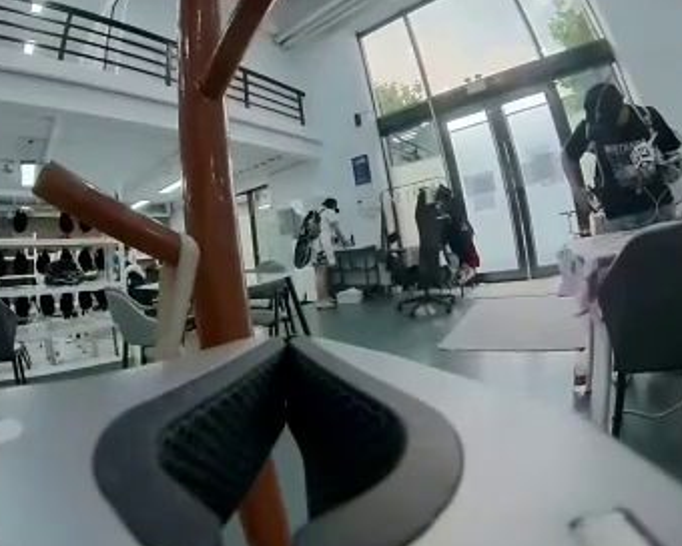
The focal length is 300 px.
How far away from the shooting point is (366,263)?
4392 mm

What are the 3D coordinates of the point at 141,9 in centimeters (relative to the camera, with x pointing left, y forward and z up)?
(246.4, 232.8, 320.8)

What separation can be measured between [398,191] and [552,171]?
2.058 meters

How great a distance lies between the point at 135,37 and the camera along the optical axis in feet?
7.551

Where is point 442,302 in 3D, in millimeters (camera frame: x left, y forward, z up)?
(-1086, 3327, -332)

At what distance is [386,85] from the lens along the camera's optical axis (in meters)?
4.033

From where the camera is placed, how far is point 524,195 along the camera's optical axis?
356.5 centimetres

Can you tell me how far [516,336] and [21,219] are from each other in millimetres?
4449

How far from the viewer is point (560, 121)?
3120mm

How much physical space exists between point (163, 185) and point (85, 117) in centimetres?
286.9

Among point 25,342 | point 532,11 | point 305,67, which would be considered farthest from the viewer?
point 305,67

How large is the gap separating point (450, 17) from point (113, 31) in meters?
4.574

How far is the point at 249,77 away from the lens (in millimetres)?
3747

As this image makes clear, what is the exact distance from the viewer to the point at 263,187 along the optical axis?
5.405m

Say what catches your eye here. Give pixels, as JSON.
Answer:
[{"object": "stubby wooden peg", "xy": [101, 217]}]

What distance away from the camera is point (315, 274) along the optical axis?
13.797ft

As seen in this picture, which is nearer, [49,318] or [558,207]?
[49,318]

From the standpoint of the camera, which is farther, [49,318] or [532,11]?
[532,11]
